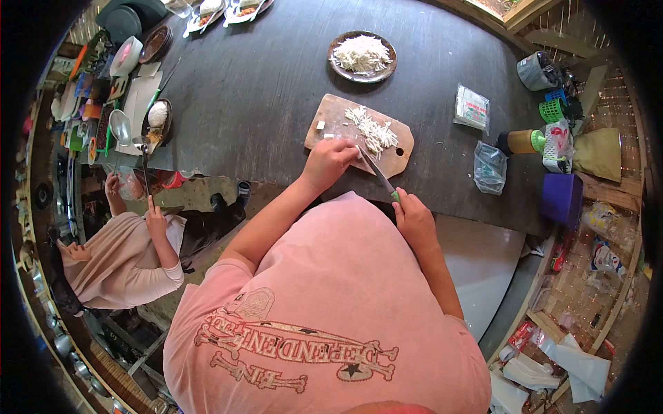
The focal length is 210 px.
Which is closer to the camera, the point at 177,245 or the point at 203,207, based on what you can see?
the point at 177,245

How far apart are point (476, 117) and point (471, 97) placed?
0.224 ft

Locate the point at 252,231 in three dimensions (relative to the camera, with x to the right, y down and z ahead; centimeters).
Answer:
(-17.7, 3.5, 43.1)

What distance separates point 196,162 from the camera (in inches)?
22.11

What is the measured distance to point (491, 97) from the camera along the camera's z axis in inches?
19.08

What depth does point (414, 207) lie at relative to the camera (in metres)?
0.447

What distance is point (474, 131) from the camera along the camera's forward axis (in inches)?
20.51

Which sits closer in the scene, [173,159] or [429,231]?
[429,231]

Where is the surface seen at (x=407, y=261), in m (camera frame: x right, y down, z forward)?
(0.124, 0.079, 0.342)

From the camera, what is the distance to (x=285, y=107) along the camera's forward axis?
1.708 ft

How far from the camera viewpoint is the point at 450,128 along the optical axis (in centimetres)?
52.4

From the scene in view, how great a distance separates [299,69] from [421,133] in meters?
0.394

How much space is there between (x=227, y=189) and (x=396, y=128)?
1.482 m

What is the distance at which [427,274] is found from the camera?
0.416 meters

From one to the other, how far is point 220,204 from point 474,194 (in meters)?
1.695

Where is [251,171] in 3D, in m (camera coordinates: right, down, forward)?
(-0.234, -0.123, 0.559)

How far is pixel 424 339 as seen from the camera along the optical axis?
0.218m

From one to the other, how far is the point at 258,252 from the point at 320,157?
0.249 metres

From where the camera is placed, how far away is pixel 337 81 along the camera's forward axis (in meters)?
0.504

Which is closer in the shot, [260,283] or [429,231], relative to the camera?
[260,283]

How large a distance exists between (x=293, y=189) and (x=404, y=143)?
0.315 meters

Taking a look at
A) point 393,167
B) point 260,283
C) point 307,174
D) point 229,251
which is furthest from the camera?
point 393,167

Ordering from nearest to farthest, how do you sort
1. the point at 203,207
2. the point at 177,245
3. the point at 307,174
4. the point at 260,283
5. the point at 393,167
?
the point at 260,283
the point at 307,174
the point at 393,167
the point at 177,245
the point at 203,207
